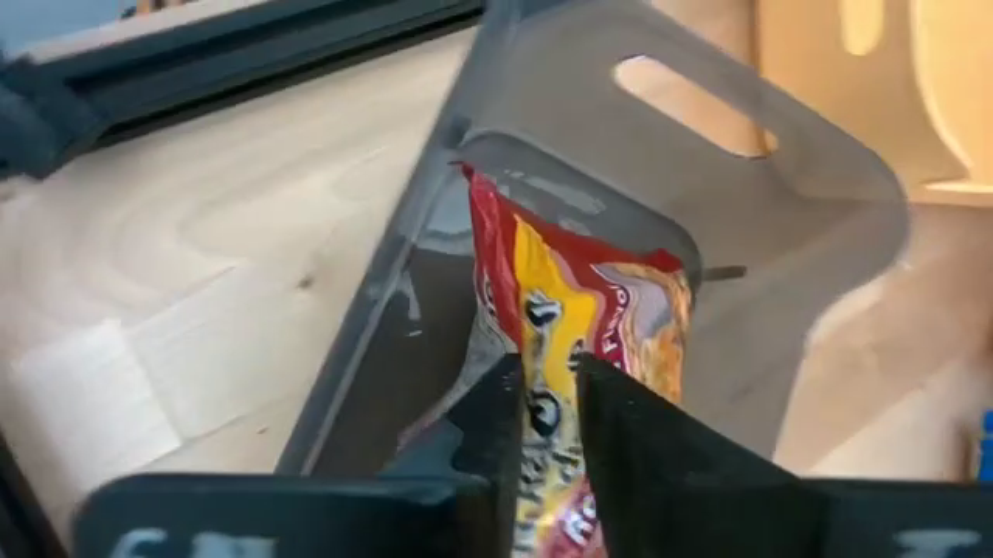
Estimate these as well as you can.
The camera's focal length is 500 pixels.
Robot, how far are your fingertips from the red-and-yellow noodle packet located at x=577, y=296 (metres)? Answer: approx 0.018 m
